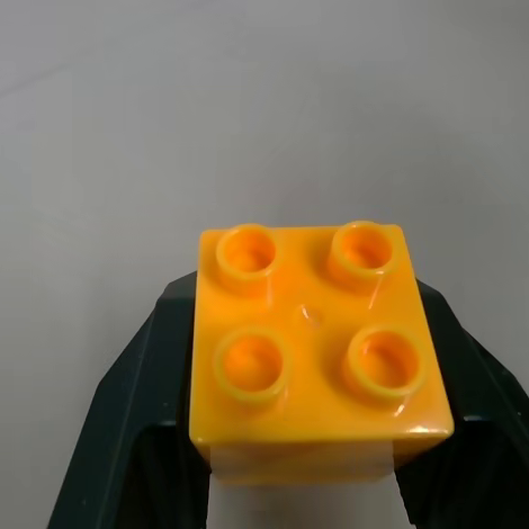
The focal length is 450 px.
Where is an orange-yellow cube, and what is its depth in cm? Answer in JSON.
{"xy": [316, 387], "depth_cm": 5.9}
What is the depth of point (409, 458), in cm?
6.5
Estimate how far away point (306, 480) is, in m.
0.073
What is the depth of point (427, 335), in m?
0.065
